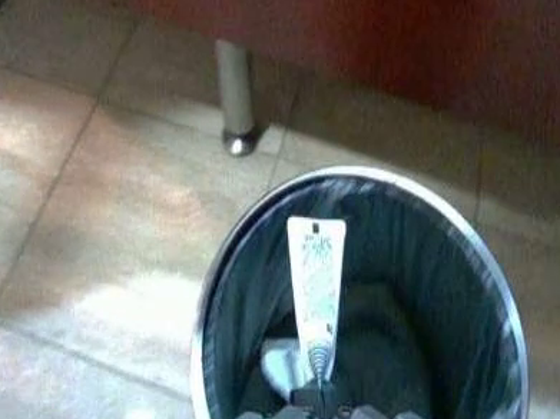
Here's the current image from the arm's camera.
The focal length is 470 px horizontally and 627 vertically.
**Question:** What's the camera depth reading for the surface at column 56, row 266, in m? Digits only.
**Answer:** 0.668

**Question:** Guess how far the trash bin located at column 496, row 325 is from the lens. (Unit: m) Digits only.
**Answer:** 0.350

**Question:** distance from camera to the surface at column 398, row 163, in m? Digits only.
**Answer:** 0.741

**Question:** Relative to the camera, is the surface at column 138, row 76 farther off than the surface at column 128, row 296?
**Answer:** Yes.

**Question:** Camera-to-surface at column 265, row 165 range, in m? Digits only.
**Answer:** 0.739

